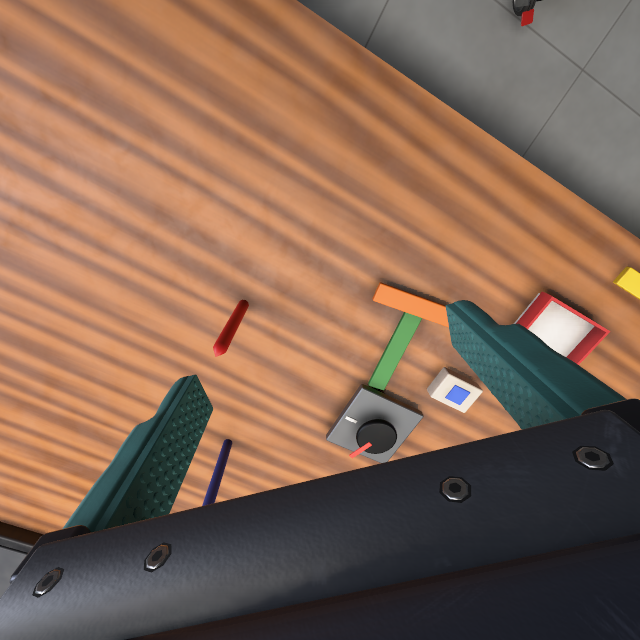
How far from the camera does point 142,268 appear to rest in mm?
484

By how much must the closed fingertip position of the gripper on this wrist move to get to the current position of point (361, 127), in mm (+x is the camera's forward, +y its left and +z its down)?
(271, -50, -253)

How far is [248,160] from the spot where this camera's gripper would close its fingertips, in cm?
36.8

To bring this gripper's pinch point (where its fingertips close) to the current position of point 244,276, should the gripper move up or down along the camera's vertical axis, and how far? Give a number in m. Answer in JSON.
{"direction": "up", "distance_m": 0.079}

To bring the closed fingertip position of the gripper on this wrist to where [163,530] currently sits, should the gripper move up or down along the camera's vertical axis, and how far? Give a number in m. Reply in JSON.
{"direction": "down", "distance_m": 0.021}

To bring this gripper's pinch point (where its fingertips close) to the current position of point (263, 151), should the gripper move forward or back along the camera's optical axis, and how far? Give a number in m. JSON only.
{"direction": "forward", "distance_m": 0.279}

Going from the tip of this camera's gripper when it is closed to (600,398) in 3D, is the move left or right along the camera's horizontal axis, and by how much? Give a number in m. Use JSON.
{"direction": "right", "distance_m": 0.061}

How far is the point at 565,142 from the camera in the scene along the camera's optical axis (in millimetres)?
1111

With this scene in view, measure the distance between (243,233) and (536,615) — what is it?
474mm

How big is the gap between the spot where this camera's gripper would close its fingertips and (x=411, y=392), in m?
0.46

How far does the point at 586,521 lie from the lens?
0.04 metres

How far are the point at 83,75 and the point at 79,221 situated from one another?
0.556 ft

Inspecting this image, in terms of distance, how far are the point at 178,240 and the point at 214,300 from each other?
0.10 m

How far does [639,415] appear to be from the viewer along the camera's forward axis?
6.9 cm

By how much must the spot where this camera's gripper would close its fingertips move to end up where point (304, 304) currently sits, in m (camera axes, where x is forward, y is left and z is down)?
(0.358, 0.024, -0.040)

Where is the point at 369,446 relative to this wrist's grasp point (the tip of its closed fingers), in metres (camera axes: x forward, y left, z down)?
(0.403, -0.078, 0.186)

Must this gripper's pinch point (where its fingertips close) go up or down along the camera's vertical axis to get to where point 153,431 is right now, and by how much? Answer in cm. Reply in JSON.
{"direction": "down", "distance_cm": 2.1}

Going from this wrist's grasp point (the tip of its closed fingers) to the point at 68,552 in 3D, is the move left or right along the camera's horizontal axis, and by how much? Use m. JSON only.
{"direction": "left", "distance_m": 0.048}

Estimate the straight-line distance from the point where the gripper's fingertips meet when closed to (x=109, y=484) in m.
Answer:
0.09

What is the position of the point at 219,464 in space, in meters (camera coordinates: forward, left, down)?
(0.550, 0.160, 0.231)
